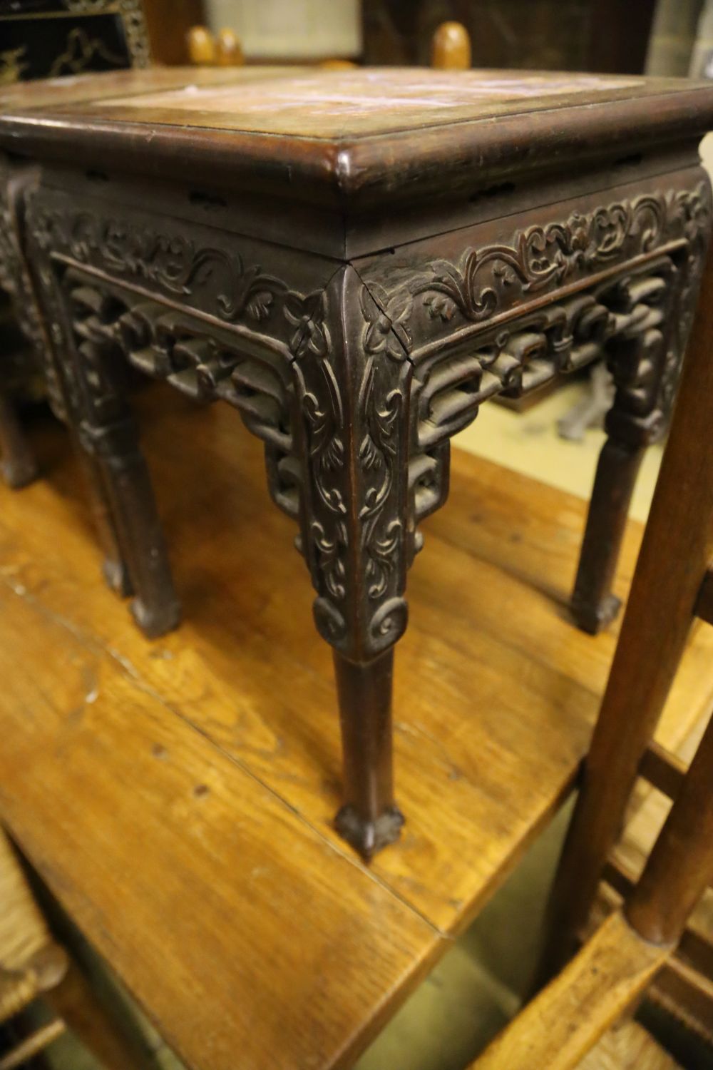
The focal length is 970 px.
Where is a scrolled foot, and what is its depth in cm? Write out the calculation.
Location: (368, 829)
Edge pixels: (335, 827), (400, 829)
Apparent size = √((400 − 335)² + (829 − 827)²) = 65 px
True size ≈ 5.1 cm
Depth = focal length × true size / apparent size = 970 × 5.1 / 65 = 76.1 cm
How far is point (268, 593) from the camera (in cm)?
101.9
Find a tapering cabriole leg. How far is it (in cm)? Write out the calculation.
Location: (356, 531)
Edge pixels: (348, 265), (368, 856)
Apparent size = √((368 − 348)² + (856 − 265)²) = 591 px
True size ≈ 35.0 cm
Depth = focal length × true size / apparent size = 970 × 35.0 / 591 = 57.4 cm
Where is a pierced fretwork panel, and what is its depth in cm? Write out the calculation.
Location: (542, 359)
Edge pixels: (411, 434), (674, 299)
Apparent size = √((674 − 411)² + (434 − 299)²) = 296 px
True size ≈ 20.8 cm
Depth = focal length × true size / apparent size = 970 × 20.8 / 296 = 68.2 cm
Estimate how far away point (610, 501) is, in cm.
87.2
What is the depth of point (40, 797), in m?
0.810
